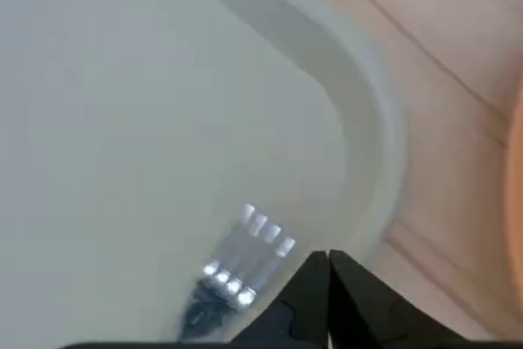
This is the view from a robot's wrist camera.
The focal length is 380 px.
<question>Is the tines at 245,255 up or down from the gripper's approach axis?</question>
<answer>down</answer>
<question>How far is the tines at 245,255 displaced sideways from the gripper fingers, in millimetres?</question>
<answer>left: 29 mm</answer>
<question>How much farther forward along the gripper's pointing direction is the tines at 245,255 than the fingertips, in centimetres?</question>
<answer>4.9 cm</answer>
